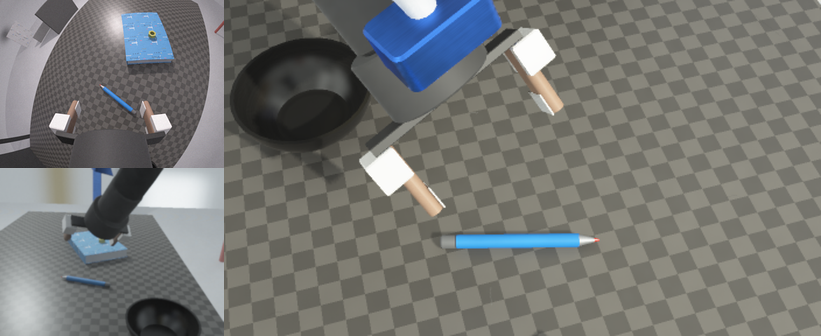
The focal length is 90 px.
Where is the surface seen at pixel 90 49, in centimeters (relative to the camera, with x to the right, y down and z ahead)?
(-7.0, -11.3, 27.4)

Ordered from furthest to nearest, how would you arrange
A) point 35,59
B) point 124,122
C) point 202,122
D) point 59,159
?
point 35,59 > point 202,122 > point 59,159 > point 124,122

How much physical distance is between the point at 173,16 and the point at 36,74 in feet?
7.191

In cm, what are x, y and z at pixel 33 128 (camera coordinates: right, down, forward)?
(-38.6, 21.6, 29.3)

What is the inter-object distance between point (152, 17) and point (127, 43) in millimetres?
136

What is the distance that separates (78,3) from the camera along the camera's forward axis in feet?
5.209

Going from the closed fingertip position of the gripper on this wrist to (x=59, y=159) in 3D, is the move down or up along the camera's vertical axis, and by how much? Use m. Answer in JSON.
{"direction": "down", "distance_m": 0.272}

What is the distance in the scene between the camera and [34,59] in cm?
156.6

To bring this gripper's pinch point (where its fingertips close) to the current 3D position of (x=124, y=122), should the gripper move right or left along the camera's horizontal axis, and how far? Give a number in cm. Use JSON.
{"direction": "right", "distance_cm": 3.4}

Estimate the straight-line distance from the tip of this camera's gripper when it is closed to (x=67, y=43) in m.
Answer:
0.316

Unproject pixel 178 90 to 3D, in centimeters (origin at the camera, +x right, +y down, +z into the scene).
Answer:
(17.1, 1.7, 19.6)

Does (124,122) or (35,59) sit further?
(35,59)

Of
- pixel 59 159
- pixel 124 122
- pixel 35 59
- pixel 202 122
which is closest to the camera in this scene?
pixel 124 122

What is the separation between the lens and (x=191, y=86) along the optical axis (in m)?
0.186

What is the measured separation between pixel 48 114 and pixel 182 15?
66.1 cm

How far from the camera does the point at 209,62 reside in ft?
0.572

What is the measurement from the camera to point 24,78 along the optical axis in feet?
5.269

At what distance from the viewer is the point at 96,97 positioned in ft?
0.795

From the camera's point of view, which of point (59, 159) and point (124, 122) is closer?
point (124, 122)

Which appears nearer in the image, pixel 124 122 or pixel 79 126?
pixel 124 122

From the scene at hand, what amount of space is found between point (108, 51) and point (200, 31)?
1.226 feet

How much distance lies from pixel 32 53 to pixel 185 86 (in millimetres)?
2818

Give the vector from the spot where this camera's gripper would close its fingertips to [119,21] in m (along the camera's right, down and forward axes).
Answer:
(0.028, -0.252, 0.145)

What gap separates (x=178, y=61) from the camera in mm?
205

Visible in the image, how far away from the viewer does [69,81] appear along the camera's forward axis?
271 mm

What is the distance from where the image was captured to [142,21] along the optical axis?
0.224 metres

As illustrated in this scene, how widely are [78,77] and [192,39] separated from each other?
0.396 metres
